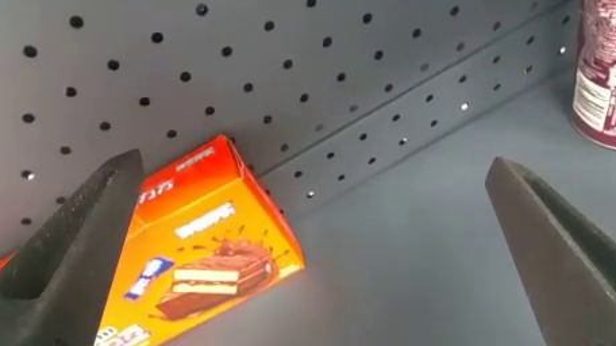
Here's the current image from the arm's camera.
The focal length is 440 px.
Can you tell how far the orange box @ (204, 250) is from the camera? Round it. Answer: 0.26 metres
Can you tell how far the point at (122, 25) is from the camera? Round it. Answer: 0.22 metres
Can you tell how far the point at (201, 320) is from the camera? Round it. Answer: 0.30 metres
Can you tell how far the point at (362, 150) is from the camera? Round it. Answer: 0.32 metres
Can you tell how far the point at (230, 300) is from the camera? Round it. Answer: 0.29 metres
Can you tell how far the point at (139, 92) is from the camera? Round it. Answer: 0.24 metres
